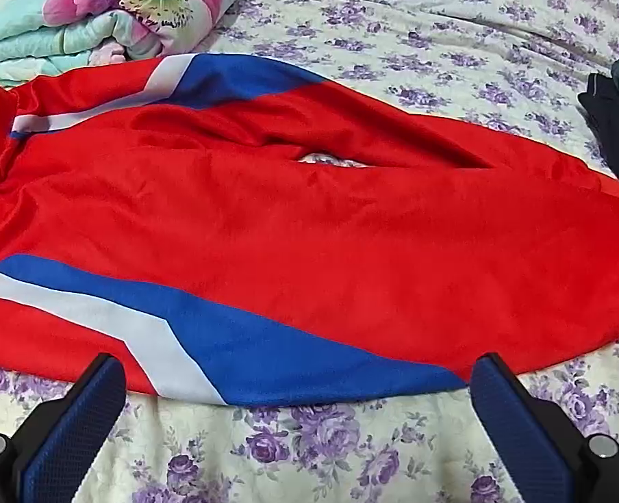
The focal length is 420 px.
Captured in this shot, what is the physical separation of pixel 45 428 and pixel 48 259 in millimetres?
189

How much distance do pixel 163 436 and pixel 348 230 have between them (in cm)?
16.6

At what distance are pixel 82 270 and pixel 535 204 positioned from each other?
1.016ft

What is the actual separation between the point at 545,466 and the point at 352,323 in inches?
6.45

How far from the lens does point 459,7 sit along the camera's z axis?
0.547m

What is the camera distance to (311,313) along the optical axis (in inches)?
9.18

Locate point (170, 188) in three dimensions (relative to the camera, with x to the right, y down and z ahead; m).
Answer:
(-0.093, -0.042, 0.271)

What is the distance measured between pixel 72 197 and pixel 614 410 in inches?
15.25

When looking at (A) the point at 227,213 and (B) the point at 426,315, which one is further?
(A) the point at 227,213

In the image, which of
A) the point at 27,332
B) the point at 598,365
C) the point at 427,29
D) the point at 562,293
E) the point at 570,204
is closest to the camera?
the point at 27,332

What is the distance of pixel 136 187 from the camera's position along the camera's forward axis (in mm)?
268

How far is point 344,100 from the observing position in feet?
1.044

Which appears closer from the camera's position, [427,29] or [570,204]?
[570,204]

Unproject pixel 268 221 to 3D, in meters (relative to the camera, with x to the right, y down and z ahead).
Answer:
(-0.026, -0.019, 0.268)

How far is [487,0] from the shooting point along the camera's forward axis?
54.3 cm

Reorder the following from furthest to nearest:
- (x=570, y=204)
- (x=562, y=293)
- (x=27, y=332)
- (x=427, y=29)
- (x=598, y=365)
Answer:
(x=427, y=29) > (x=570, y=204) > (x=562, y=293) > (x=598, y=365) > (x=27, y=332)

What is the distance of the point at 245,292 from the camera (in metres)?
0.237

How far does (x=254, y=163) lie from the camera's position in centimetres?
28.9

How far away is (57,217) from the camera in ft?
0.829

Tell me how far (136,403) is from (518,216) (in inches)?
10.70

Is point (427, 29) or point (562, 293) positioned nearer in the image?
point (562, 293)

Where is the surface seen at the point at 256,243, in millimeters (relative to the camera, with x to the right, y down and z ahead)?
(-33, -5, 258)

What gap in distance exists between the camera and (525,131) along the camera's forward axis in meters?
0.393
